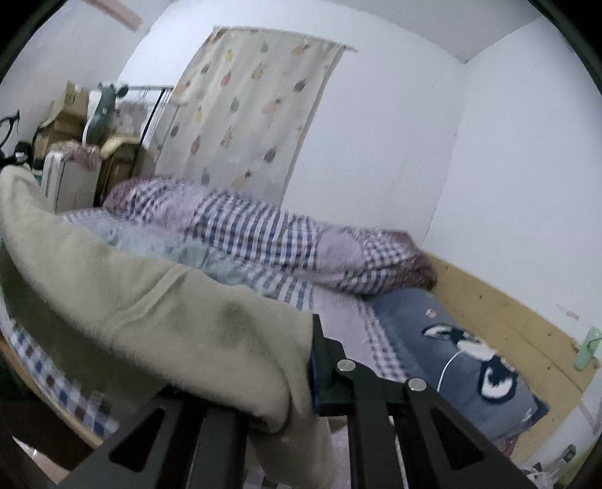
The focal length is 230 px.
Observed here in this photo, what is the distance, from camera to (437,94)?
4.154 ft

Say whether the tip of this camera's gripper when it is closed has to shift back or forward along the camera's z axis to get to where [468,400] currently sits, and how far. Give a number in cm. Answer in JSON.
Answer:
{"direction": "forward", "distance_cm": 22.8}

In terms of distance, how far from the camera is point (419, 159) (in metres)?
1.423

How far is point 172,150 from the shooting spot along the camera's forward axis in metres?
1.477

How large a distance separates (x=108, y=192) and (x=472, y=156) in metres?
2.638

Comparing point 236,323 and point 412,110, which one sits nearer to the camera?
point 236,323

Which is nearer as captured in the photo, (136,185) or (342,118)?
(136,185)

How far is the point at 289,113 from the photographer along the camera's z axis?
1398 mm

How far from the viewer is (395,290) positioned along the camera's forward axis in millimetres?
1153

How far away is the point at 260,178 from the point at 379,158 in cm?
84.2

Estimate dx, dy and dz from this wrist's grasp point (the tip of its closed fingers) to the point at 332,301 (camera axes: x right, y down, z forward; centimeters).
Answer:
(16.2, 15.2, 92.8)

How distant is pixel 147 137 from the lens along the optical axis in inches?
55.43

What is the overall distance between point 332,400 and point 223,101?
1896mm

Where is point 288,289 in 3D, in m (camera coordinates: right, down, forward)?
(-0.036, 0.125, 0.992)

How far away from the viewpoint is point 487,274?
0.841m

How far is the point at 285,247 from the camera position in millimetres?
1120

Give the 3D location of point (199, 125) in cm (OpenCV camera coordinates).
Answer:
(-73.7, -102.4, 143.0)

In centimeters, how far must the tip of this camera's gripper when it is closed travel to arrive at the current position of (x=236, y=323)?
5.4

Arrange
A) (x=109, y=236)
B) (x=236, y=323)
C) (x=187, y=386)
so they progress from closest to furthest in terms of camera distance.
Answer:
(x=187, y=386) < (x=236, y=323) < (x=109, y=236)

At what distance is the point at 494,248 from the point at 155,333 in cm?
129.0

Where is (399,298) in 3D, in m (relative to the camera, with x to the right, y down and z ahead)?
(0.514, 0.191, 1.082)

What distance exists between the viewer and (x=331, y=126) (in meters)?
1.409

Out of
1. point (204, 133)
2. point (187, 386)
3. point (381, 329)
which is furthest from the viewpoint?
point (204, 133)

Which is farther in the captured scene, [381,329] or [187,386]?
[381,329]

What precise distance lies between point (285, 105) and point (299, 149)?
36.5cm

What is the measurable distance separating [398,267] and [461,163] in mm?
997

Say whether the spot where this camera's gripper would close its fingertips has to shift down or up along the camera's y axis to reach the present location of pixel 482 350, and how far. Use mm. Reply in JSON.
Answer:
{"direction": "down", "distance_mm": 244}
